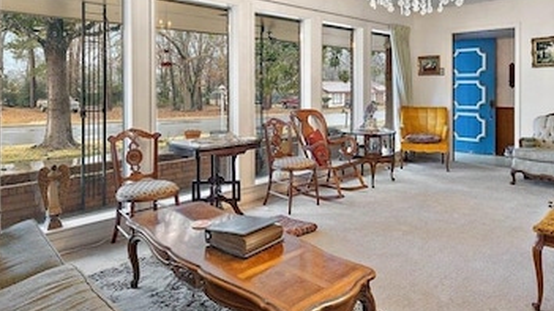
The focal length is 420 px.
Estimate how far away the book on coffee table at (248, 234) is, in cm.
205.3
